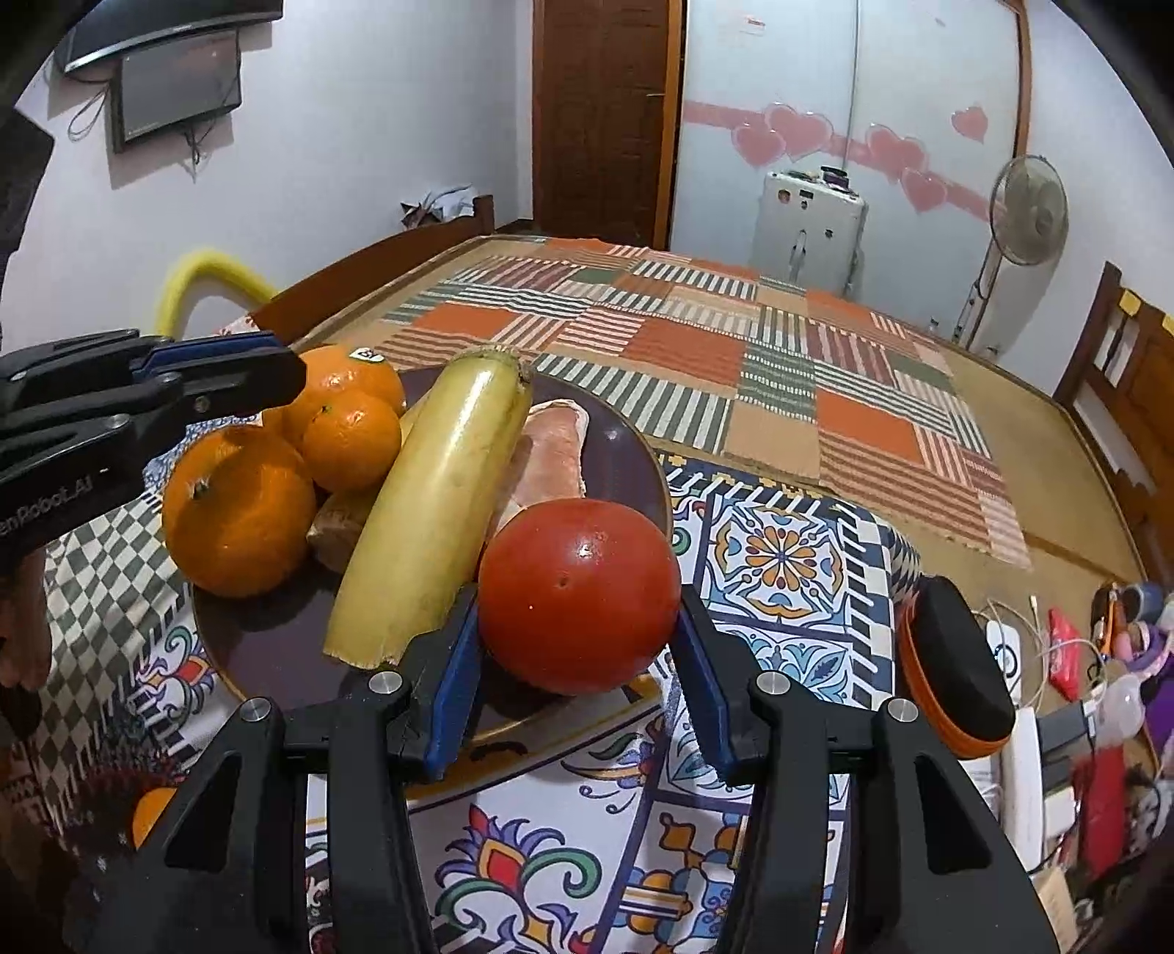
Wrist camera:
If you traced a finger across the picture starting from its left side, would it hit the small orange located at (352, 435) after the tomato located at (580, 581)?

no

To approach the tomato located at (580, 581) from the side away from the small orange located at (352, 435), do I come in from the left or right, in the camera view?

right

If the picture stays fixed, which way must the frame move to put the brown plate located at (263, 643) in the centre, left or right?

left

